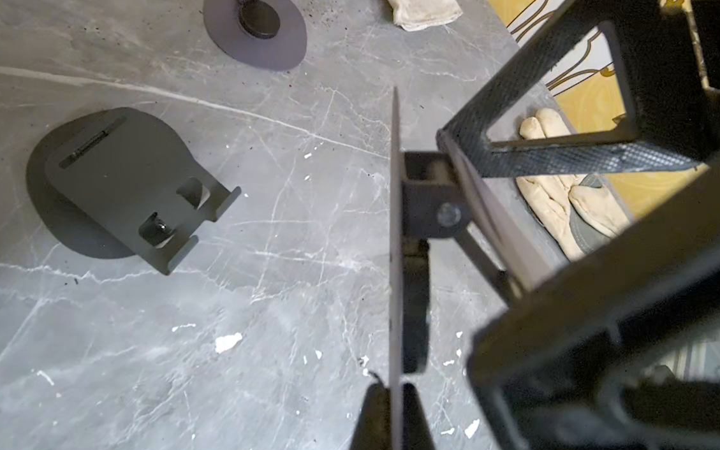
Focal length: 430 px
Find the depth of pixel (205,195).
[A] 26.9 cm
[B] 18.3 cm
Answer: A
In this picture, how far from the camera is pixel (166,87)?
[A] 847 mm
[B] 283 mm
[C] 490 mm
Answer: B
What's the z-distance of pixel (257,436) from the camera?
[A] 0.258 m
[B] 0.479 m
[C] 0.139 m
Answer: A
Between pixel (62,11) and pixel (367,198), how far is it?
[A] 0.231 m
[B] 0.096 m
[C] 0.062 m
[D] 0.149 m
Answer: A
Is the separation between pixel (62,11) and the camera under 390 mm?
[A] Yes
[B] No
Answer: A
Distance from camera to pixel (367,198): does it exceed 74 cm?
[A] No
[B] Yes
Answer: A
